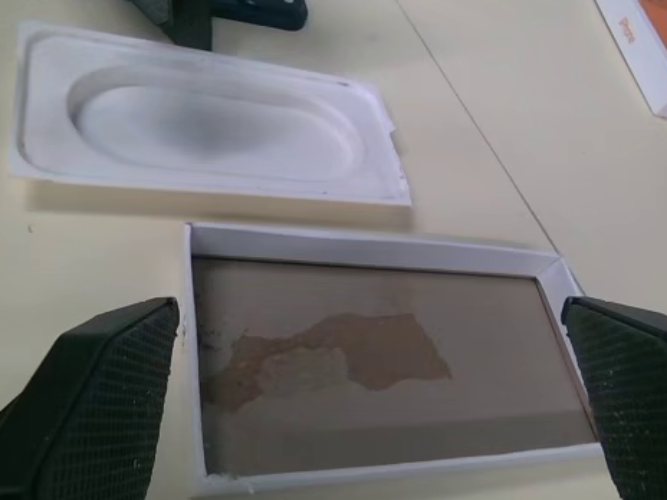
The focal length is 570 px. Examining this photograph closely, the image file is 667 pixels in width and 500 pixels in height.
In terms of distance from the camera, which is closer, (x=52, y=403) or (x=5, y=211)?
(x=52, y=403)

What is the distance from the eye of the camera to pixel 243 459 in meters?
0.18

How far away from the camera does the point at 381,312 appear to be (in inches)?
9.32

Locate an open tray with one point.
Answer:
(373, 351)

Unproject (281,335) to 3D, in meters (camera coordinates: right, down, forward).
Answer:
(-0.020, 0.032, 0.213)

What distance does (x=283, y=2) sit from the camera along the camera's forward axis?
1.083ft

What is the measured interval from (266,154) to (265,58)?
2.88 inches

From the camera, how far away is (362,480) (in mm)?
192

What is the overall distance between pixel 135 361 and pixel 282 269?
151 millimetres

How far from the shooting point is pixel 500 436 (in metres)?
0.22

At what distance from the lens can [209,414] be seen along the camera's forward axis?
0.608ft

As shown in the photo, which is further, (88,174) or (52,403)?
(88,174)

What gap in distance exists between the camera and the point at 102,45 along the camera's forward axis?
10.11 inches

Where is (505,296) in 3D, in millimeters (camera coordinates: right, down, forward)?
(81, 22, 269)

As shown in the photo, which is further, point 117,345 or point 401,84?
point 401,84

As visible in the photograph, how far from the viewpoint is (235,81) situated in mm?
284

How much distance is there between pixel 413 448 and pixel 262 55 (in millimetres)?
217

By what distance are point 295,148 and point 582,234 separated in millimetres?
170
